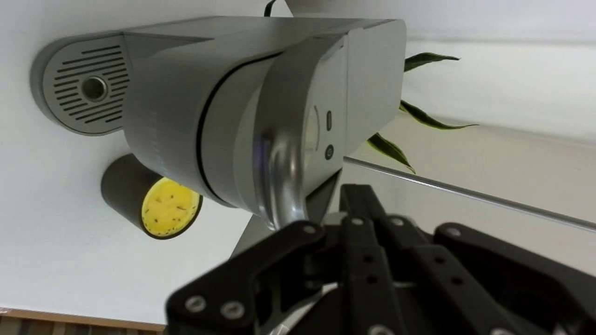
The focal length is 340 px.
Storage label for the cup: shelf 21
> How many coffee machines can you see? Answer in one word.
One
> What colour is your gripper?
Black
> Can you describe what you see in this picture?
A grey coffee machine with a slatted drip tray stands on a white surface beside a dark cup with a yellow inside, with some green leaves behind it and my gripper in the foreground.
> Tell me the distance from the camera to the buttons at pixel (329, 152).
The camera is 278 mm from the buttons at pixel (329, 152).
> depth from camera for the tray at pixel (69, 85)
It's roughly 373 mm from the lens.
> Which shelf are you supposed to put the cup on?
Shelf 21
